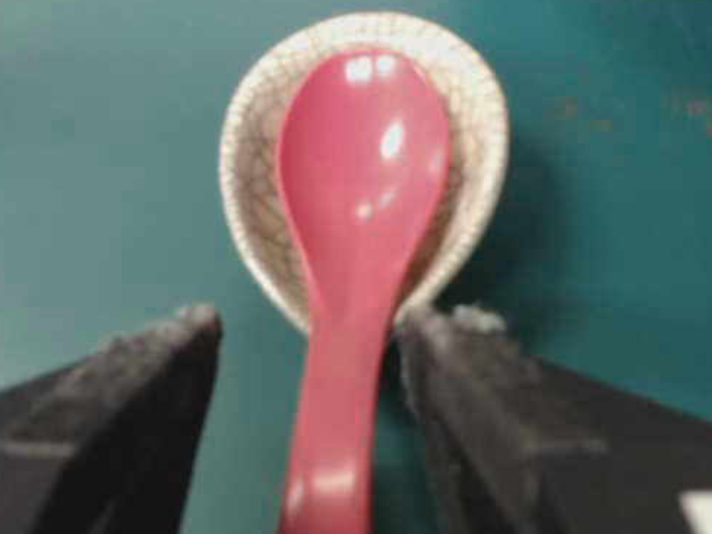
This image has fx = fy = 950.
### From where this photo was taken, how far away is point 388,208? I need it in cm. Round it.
About 20cm

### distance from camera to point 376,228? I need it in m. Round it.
About 0.20m

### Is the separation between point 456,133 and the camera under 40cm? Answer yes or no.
Yes

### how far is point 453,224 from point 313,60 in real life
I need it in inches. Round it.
About 2in

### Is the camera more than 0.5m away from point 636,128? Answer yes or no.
No

